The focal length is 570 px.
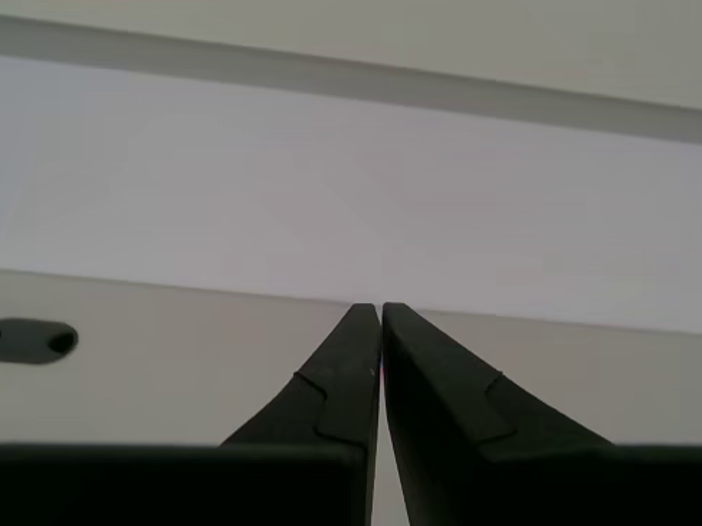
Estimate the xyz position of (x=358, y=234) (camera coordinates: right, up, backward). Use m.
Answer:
(0.008, 0.030, -0.589)

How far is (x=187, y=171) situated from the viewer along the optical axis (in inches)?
20.96

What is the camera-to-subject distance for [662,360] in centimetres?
66.1

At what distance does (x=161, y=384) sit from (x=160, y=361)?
2.9 cm

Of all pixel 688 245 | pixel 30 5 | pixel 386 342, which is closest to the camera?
pixel 386 342

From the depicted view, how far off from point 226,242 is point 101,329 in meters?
0.150

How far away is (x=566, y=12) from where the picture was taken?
441mm

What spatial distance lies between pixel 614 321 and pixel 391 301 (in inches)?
10.80

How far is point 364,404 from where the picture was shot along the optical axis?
6.6 cm

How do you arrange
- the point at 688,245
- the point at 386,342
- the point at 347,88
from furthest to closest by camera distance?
the point at 688,245
the point at 347,88
the point at 386,342

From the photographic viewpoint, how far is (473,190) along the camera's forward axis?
0.573 m

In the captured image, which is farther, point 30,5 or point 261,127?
point 261,127

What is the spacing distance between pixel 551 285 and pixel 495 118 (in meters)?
0.218

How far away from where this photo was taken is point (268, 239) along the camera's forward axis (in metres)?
0.581

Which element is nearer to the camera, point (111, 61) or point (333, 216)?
point (111, 61)

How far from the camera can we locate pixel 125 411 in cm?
48.2

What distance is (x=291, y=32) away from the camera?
1.412 feet

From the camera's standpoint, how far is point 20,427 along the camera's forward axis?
45.1 centimetres

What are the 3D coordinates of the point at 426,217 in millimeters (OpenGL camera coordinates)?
(77, 47, -585)

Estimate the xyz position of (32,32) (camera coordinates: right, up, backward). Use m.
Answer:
(-0.268, 0.194, -0.450)

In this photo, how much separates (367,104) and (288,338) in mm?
248

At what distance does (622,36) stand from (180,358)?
0.478 m

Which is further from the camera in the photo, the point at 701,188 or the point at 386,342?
the point at 701,188
